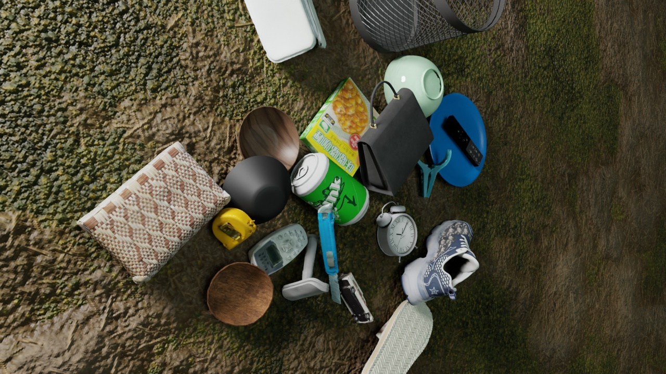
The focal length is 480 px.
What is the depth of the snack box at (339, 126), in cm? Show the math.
Edge pixels: (358, 88), (311, 151)
True span parallel to the image plane ≈ 15.5 cm
Apparent span = √((358 − 311)² + (151 − 88)²) = 79 px
Distance = focal length × true span ÷ apparent span = 480 × 15.5 ÷ 79 = 94.2 cm
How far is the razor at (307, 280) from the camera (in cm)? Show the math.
Edge pixels: (309, 234), (308, 297)
True span parallel to the image plane ≈ 11.2 cm
Apparent span = √((309 − 308)² + (297 − 234)²) = 63 px
Distance = focal length × true span ÷ apparent span = 480 × 11.2 ÷ 63 = 85.3 cm
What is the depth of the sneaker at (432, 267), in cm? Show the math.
Edge pixels: (469, 224), (411, 304)
True span parallel to the image plane ≈ 21.6 cm
Apparent span = √((469 − 411)² + (304 − 224)²) = 99 px
Distance = focal length × true span ÷ apparent span = 480 × 21.6 ÷ 99 = 104.7 cm
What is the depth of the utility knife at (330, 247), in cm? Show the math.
Edge pixels: (325, 204), (333, 301)
True span parallel to the image plane ≈ 17.8 cm
Apparent span = √((333 − 325)² + (301 − 204)²) = 97 px
Distance = focal length × true span ÷ apparent span = 480 × 17.8 ÷ 97 = 88.1 cm
